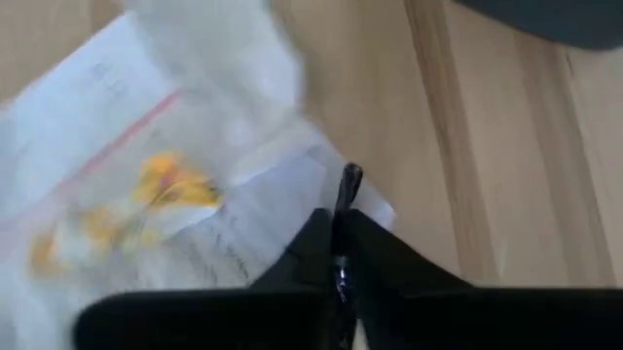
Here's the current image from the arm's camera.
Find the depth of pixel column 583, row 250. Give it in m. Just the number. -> 0.115
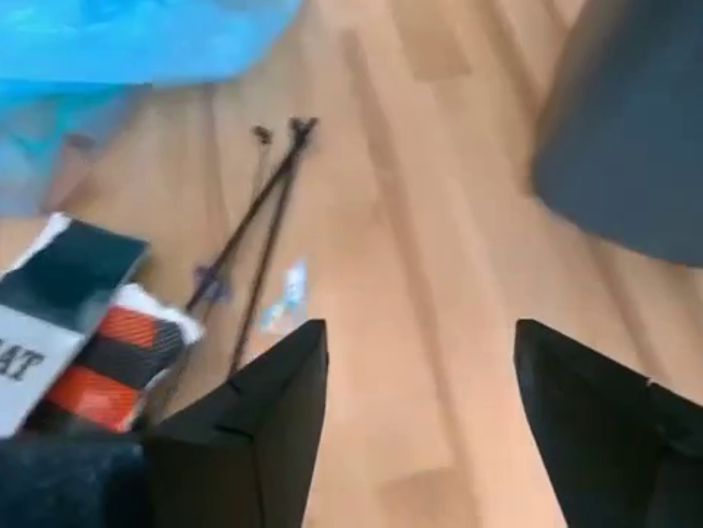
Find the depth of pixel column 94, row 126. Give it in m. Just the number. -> 0.300
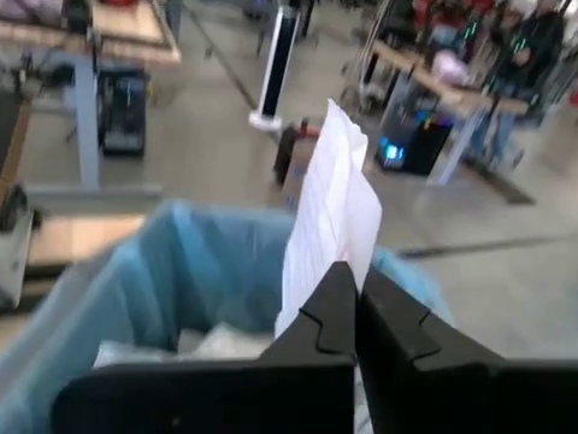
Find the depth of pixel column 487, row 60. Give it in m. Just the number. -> 2.845
